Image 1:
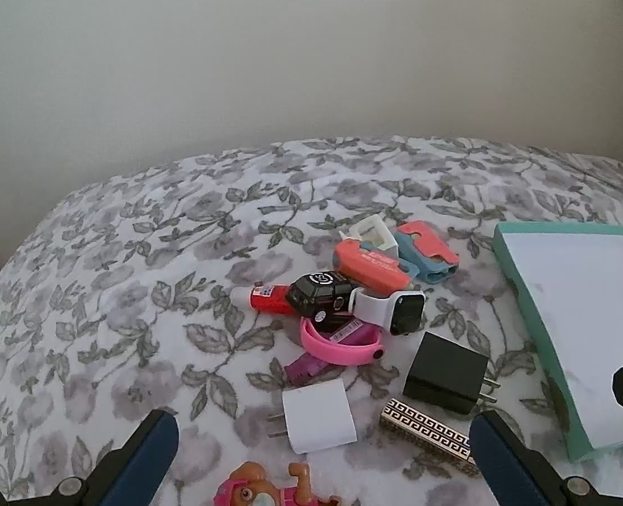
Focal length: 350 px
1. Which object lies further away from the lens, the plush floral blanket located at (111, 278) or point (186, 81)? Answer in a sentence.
My answer is point (186, 81).
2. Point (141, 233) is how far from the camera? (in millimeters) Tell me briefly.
Maybe 462 millimeters.
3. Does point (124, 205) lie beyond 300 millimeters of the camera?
Yep.
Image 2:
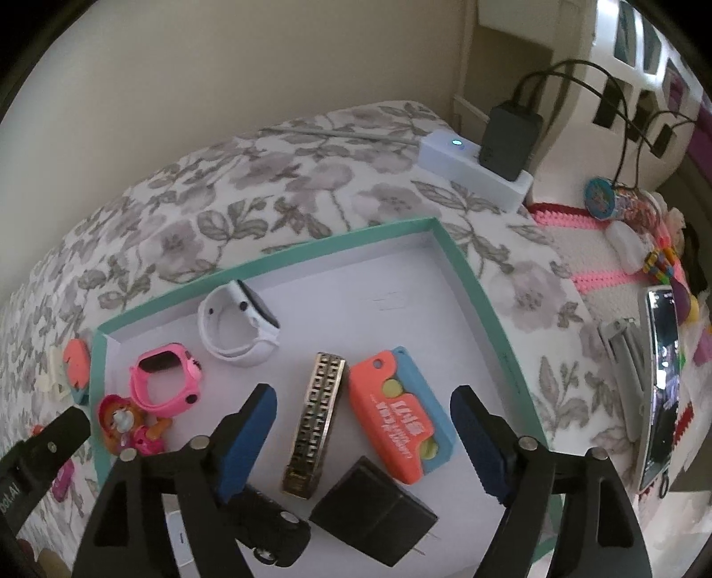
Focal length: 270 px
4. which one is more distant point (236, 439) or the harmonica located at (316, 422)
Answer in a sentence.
The harmonica located at (316, 422) is farther.
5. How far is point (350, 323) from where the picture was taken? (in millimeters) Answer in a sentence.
That's 175 millimeters.
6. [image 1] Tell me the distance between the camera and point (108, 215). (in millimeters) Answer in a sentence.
I'd say 538 millimeters.
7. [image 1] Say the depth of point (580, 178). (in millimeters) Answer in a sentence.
The depth is 422 millimeters.
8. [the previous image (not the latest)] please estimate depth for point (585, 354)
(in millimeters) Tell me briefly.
211 millimeters, roughly.
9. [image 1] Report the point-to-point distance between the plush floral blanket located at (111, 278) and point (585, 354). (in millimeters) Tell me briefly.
Around 526 millimeters, point to point.
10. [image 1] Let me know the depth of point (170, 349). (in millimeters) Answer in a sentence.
The camera is 288 millimeters from point (170, 349).
